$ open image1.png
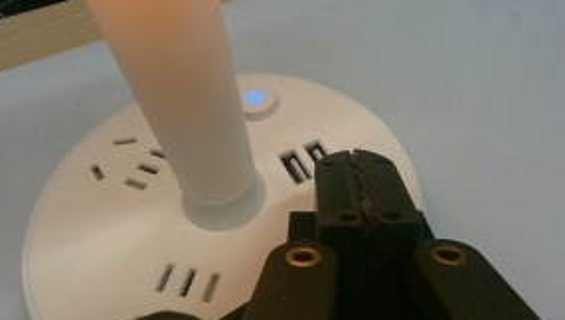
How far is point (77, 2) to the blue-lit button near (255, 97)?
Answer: about 8.7 inches
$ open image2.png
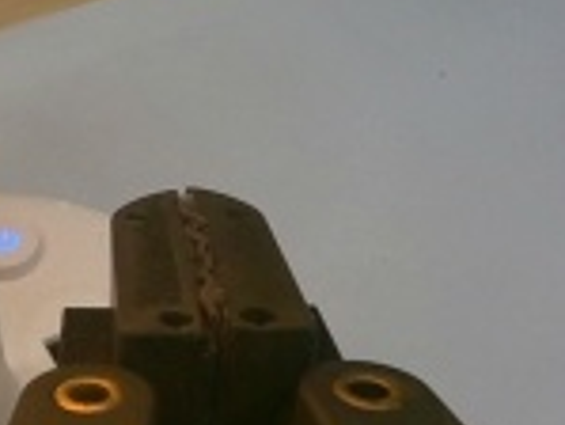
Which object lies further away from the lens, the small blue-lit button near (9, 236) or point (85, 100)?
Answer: point (85, 100)
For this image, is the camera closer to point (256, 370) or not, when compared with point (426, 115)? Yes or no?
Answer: yes
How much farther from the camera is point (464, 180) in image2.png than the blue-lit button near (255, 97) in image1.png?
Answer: 3.9 inches
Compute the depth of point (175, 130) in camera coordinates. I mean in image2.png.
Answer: about 9.6 inches
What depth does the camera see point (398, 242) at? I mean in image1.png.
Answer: about 2.9 inches
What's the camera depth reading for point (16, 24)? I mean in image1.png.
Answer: about 11.5 inches
